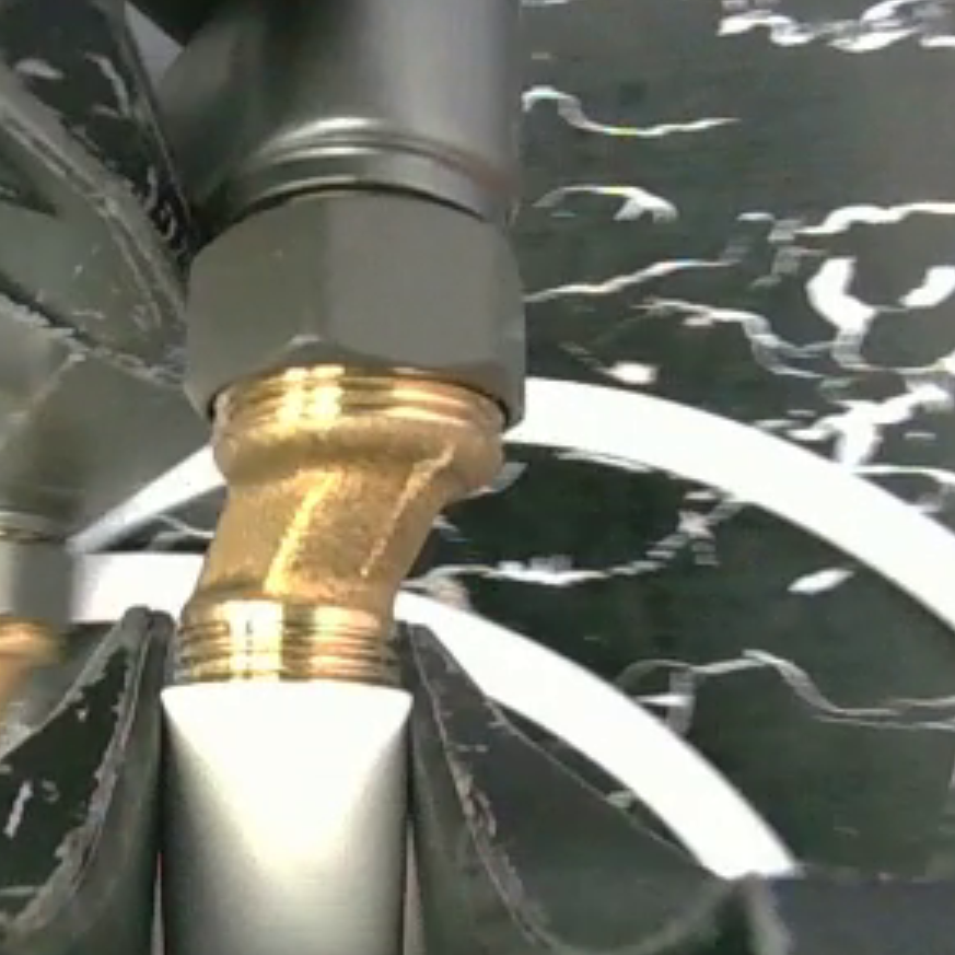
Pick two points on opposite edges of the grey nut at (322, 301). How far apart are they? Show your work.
Real span ≈ 2.8 cm
Opposite edges: (192, 297), (520, 308)
Span in the image = √((520 − 192)² + (308 − 297)²) = 328 px
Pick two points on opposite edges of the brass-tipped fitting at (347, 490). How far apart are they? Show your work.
Real span ≈ 2.6 cm
Opposite edges: (318, 676), (367, 372)
Span in the image = √((367 − 318)² + (676 − 372)²) = 308 px
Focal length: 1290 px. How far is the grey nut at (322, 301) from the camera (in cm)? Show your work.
Distance from the camera = focal length × real span ÷ span in the image = 1290 × 2.8 ÷ 328 = 11.0 cm
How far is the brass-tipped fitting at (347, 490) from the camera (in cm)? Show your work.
Distance from the camera = focal length × real span ÷ span in the image = 1290 × 2.6 ÷ 308 = 10.9 cm
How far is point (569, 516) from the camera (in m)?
0.278
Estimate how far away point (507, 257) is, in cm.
10.9
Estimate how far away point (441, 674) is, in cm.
11.7
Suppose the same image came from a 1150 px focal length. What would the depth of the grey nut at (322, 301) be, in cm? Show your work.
Distance from the camera = focal length × real span ÷ span in the image = 1150 × 2.8 ÷ 328 = 9.8 cm
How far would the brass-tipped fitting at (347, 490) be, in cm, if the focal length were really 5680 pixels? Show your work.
Distance from the camera = focal length × real span ÷ span in the image = 5680 × 2.6 ÷ 308 = 47.9 cm
